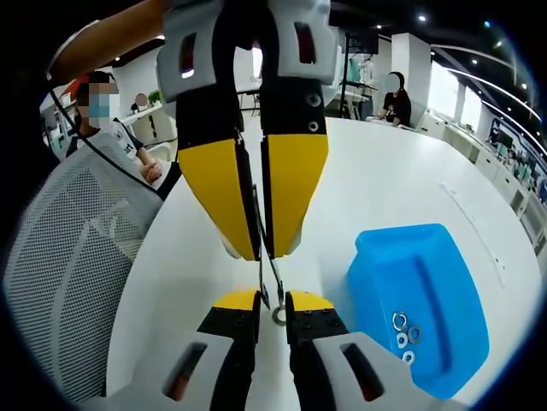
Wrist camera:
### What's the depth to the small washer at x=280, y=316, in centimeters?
Around 13.5 centimeters.

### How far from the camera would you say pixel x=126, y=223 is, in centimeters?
Around 18.9 centimeters.

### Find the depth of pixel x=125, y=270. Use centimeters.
Around 17.1 centimeters.

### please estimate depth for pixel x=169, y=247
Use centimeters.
Around 18.9 centimeters.

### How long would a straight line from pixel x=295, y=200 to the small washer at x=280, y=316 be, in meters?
Around 0.119 meters.

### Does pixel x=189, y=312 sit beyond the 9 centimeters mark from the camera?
Yes.

